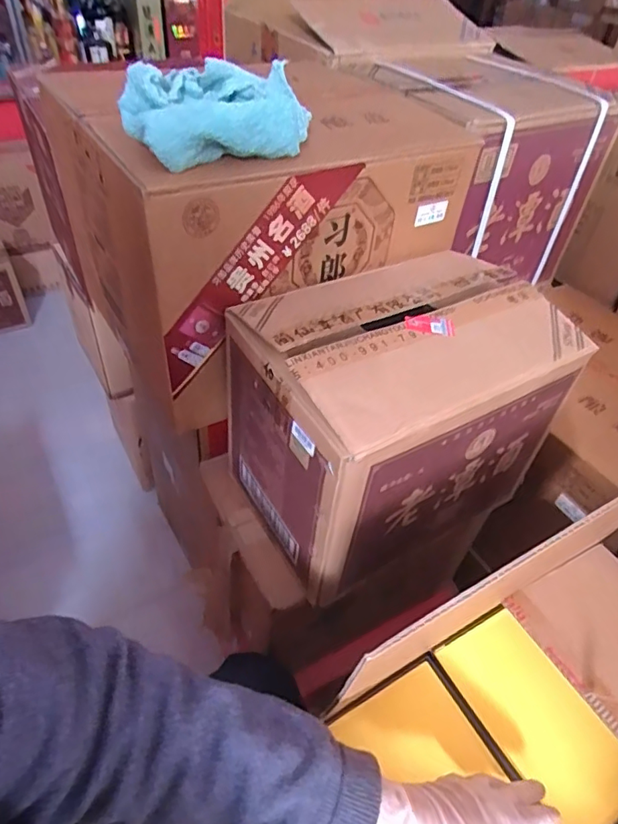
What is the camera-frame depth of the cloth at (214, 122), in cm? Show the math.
Opposite edges: (121, 122), (310, 112)
Real size across the view ≈ 17.2 cm
Size in the image = √((310 - 121)² + (122 - 112)²) = 189 px
Focal length ≈ 520 px
Depth = focal length × real size / size in the image = 520 × 17.2 / 189 = 47.3 cm
